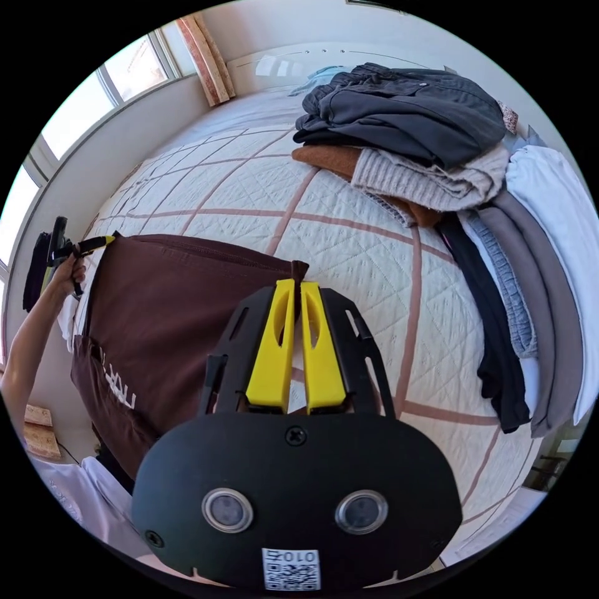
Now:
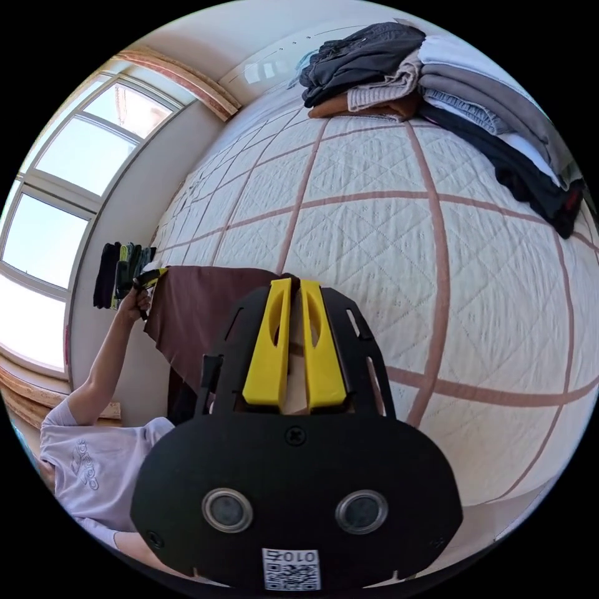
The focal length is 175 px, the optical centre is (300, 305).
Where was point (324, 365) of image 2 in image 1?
moved
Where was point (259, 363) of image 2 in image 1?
moved
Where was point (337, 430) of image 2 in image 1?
on the gripper
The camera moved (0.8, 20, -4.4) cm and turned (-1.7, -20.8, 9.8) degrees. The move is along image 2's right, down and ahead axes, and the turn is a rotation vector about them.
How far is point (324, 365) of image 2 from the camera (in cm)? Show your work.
Same point in image 1: it moved, so can't triangulate
Depth by eye ≈ 7.1 cm
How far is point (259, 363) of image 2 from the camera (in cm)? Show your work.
Same point in image 1: it moved, so can't triangulate
Depth by eye ≈ 7.0 cm
